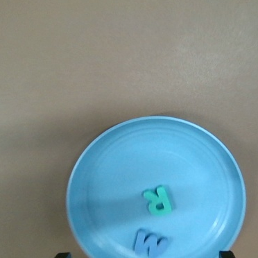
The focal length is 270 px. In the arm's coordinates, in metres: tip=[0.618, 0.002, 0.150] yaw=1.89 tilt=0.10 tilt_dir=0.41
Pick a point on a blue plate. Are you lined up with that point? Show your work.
Blue plate: at (107, 179)
Spot straight below the gripper: (151, 182)
Error right in the picture ≈ -0.051 m
Error up in the picture ≈ 0.004 m
Picture right, in the arm's axes = (cos(yaw), sin(yaw)) = (cos(1.89), sin(1.89)) = (-0.314, 0.949)
Picture up, in the arm's axes = (-sin(yaw), cos(yaw)) = (-0.949, -0.314)
Move = error right × picture right + error up × picture up = -0.051 × (-0.314, 0.949) + 0.004 × (-0.949, -0.314) = (0.012, -0.050) m
Goal = tip + move = (0.618, 0.002) + (0.012, -0.050) = (0.630, -0.048) m
Distance to move = √(0.012² + (-0.050)²) = 0.051 m
Lined up (within 0.02 m)? 0.051 ≥ 0.02, so no
